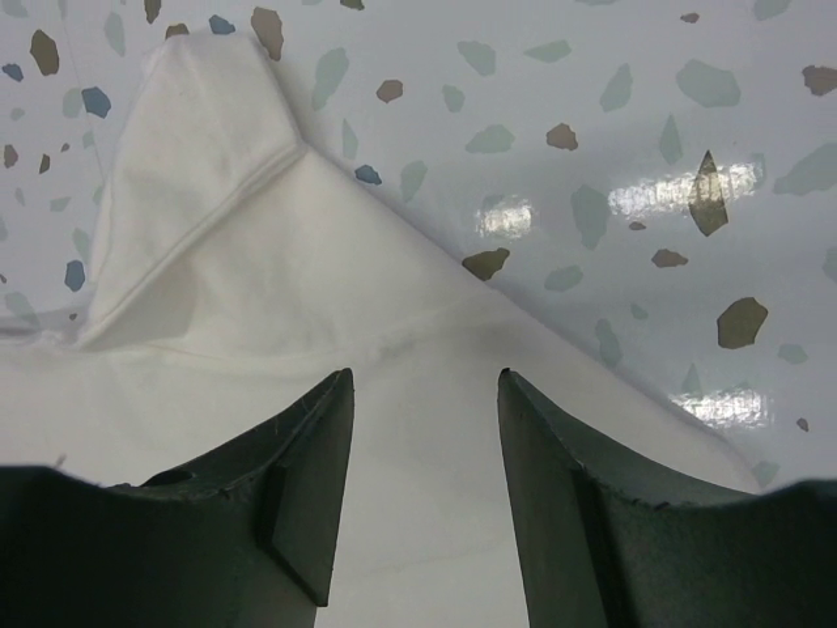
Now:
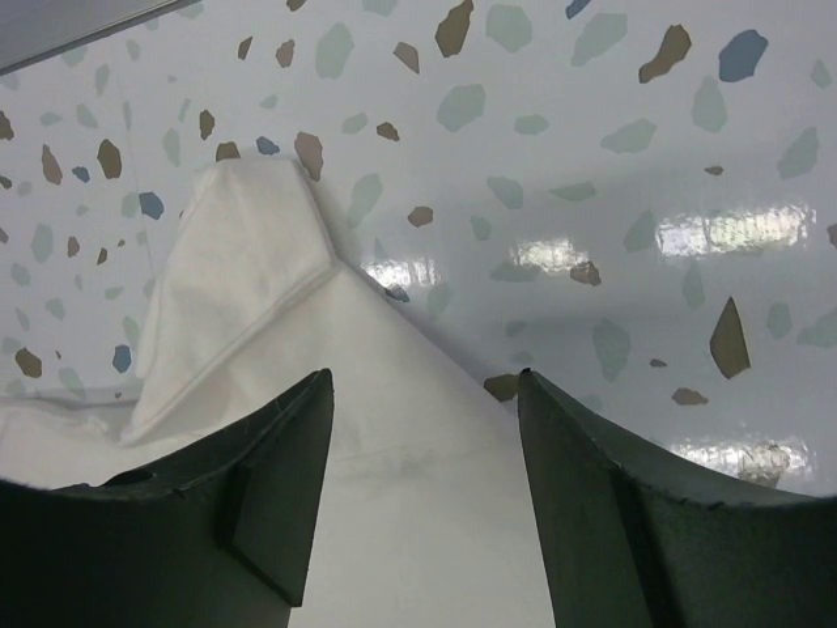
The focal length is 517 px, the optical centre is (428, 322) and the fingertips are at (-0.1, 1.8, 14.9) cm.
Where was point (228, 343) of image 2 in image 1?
[189, 228]
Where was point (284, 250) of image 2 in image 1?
[246, 130]
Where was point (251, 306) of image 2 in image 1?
[213, 189]
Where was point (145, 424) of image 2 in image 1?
[104, 318]
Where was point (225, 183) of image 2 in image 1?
[177, 57]
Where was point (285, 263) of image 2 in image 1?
[248, 143]
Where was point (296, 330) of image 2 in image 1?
[261, 217]
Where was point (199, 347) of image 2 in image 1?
[158, 232]
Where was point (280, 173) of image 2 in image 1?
[238, 49]
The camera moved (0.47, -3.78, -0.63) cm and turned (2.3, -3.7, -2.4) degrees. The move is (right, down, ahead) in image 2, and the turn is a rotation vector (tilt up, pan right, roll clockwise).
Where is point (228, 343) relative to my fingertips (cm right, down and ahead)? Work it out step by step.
Match in image 1: (189, 228)
Lens distortion: small
With the camera's turn undone = (189, 228) rotated by (-2.3, 3.7, 2.4) degrees = (233, 243)
Disparity in y = 243 − 343 = -100 px
Pixels from centre = 243 − 322 = -79 px
Depth = (focal length × move down − pixels from centre × move ahead) / disparity = (517 × (-3.78) − (-79) × (-0.63)) / (-100) = (-1954.26 − 49.77) / (-100) = -2004.03 / (-100) = 20.0 cm
Right of the camera = (x − centre x) × depth / focal length = (228 − 428) × 20.0 / 517 = -7.7 cm
Down from the camera = (y − centre y) × depth / focal length = (343 − 322) × 20.0 / 517 = 0.8 cm
Offset = (right, down, depth) − fingertips = (-7.7, 0.8, 20.0) − (-0.1, 1.8, 14.9) = (-7.6, -1.0, 5.1) cm
Between the fingers? no
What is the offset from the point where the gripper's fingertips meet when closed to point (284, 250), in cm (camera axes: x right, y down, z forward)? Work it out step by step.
Match in image 1: (246, 130)
Lens distortion: small
With the camera's turn undone = (246, 130) rotated by (-2.3, 3.7, 2.4) degrees = (292, 150)
Disparity in y = 150 − 250 = -100 px
Pixels from centre = 150 − 322 = -172 px
Depth = (focal length × move down − pixels from centre × move ahead) / disparity = (517 × (-3.78) − (-172) × (-0.63)) / (-100) = (-1954.26 − 108.36) / (-100) = -2062.62 / (-100) = 20.6 cm
Right of the camera = (x − centre x) × depth / focal length = (284 − 428) × 20.6 / 517 = -5.7 cm
Down from the camera = (y − centre y) × depth / focal length = (250 − 322) × 20.6 / 517 = -2.9 cm
Offset = (right, down, depth) − fingertips = (-5.7, -2.9, 20.6) − (-0.1, 1.8, 14.9) = (-5.6, -4.7, 5.7) cm
Between the fingers? no
